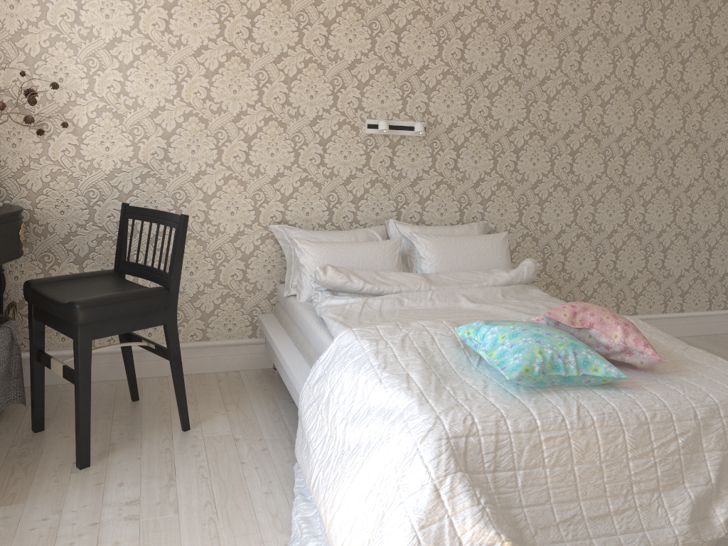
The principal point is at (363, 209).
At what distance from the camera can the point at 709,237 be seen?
402 centimetres

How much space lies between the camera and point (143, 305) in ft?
7.30

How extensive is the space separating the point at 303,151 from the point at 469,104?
941 millimetres

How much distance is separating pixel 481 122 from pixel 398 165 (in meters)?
0.53

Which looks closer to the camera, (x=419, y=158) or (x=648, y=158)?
(x=419, y=158)

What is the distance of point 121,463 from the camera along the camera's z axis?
2.20 meters

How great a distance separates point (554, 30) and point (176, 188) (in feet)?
7.21

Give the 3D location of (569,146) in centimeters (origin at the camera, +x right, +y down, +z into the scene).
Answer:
(118, -37, 359)

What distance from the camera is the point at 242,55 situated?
9.66 feet

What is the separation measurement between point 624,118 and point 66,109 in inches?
118

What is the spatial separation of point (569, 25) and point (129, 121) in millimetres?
2394

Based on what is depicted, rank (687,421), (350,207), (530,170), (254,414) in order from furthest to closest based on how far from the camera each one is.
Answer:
(530,170), (350,207), (254,414), (687,421)

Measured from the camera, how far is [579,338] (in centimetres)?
193

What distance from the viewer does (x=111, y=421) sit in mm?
2501

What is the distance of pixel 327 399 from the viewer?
190cm

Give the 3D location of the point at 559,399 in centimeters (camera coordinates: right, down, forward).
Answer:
(52, 50, 166)

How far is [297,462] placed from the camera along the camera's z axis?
6.99ft

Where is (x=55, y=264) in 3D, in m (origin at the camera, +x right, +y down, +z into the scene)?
(-1.37, 0.24, 2.79)

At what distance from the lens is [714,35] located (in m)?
3.84

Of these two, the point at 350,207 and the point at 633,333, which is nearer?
the point at 633,333

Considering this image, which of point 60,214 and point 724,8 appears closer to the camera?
point 60,214

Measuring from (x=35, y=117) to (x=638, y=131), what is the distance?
323 centimetres

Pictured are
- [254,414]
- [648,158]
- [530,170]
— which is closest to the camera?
[254,414]
